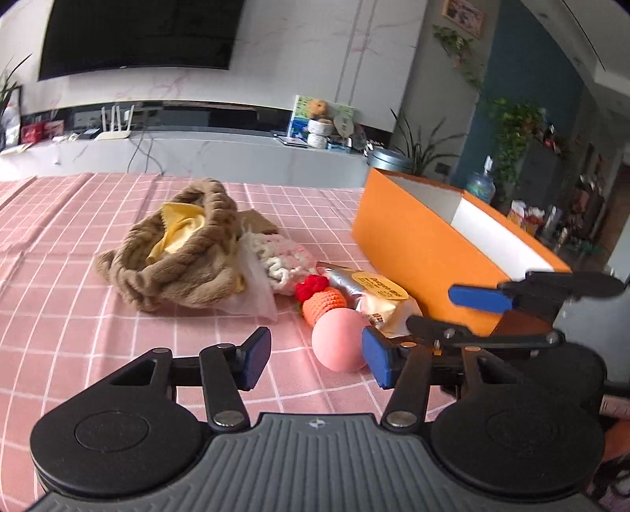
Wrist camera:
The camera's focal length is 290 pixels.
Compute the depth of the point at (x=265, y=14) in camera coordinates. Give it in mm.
~1228 mm.
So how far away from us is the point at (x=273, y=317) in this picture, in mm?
~274 mm.
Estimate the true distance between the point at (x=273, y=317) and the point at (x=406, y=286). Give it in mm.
~163 mm.
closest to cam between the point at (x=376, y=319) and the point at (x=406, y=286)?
The point at (x=376, y=319).
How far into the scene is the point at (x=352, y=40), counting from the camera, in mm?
~1468 mm.
